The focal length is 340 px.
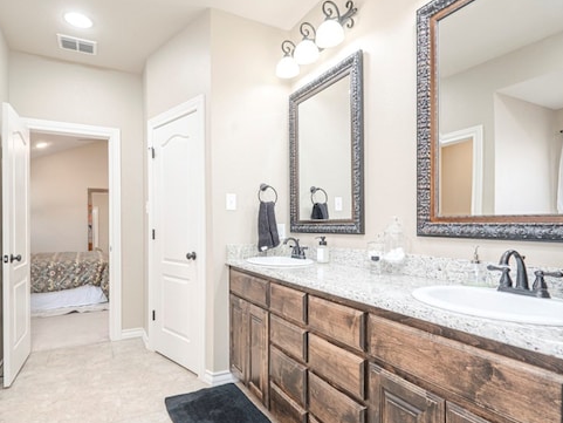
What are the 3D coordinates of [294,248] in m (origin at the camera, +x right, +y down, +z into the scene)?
(0.09, 0.28, 2.50)

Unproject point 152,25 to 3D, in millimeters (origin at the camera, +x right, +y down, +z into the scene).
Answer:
(-1041, -1493, 2730)

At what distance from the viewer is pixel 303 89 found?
8.51 feet

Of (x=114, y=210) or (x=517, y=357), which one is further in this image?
(x=114, y=210)

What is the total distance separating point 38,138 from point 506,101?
6309mm

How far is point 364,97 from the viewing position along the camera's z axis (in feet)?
6.82

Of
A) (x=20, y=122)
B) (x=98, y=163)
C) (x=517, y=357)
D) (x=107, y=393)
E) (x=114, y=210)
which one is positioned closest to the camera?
(x=517, y=357)

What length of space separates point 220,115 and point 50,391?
230 centimetres

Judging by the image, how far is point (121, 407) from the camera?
210 cm

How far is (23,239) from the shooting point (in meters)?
2.75

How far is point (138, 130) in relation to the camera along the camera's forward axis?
349 centimetres

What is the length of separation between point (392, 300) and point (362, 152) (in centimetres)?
111

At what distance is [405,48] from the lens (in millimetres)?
1834

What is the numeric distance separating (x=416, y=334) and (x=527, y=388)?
1.04 ft

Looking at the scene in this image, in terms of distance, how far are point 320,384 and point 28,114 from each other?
11.0ft

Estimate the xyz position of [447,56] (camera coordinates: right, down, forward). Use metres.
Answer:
(0.76, -0.71, 1.65)

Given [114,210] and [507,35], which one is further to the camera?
[114,210]

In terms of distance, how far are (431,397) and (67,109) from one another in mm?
3628

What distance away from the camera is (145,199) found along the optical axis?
134 inches

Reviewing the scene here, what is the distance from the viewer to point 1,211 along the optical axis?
265 cm

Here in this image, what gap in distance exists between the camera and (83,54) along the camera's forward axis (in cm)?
311

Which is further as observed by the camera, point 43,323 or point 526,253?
point 43,323

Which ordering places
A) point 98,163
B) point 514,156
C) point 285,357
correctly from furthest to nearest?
point 98,163, point 285,357, point 514,156
